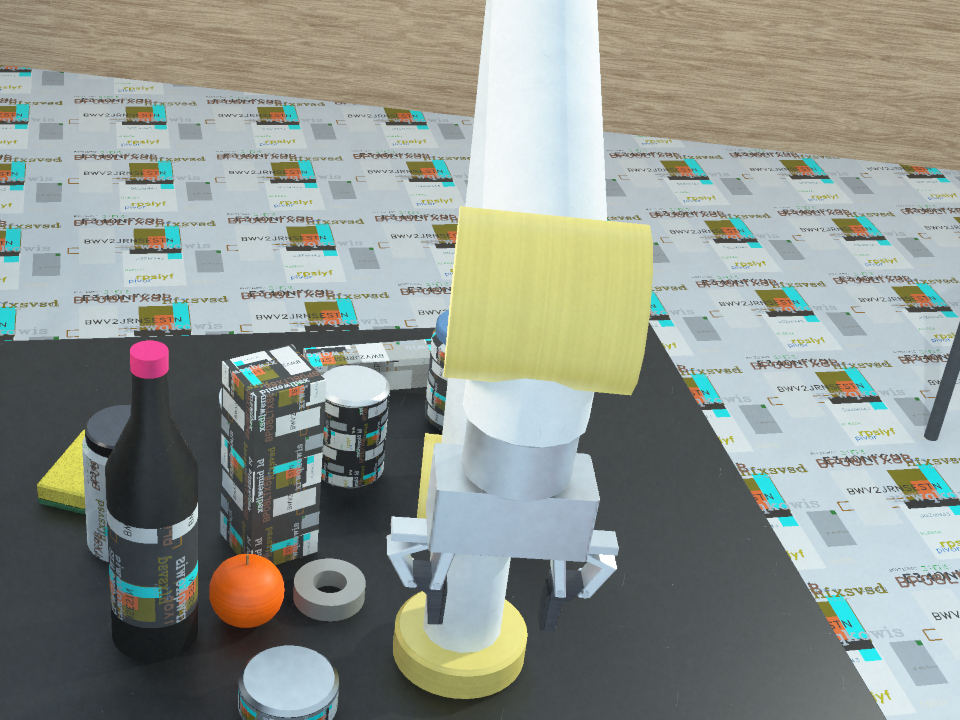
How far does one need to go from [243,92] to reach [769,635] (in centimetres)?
302.5

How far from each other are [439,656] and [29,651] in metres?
0.360

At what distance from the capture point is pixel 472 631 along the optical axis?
1.309 m

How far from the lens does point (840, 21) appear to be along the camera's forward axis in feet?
12.977

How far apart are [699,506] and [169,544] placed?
0.597 meters

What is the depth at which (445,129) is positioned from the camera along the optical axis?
4056 mm

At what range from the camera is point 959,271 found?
364.3 cm

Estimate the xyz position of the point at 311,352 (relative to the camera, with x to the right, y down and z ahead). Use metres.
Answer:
(-0.191, -0.008, 1.697)

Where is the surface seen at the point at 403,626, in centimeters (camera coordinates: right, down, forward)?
(-6.8, 23.8, 134.1)

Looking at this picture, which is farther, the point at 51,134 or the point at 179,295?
the point at 51,134

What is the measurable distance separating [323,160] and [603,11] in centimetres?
85.0

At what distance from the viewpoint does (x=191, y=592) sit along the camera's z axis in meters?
1.309

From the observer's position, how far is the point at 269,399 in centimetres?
133.5

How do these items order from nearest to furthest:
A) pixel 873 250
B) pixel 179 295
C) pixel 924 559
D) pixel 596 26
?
pixel 596 26 → pixel 924 559 → pixel 179 295 → pixel 873 250

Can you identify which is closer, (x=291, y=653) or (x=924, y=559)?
(x=291, y=653)

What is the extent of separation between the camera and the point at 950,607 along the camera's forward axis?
2.565 m

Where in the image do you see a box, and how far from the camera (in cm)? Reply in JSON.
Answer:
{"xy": [271, 454], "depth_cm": 137.0}

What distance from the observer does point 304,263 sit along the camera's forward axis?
335.5 centimetres
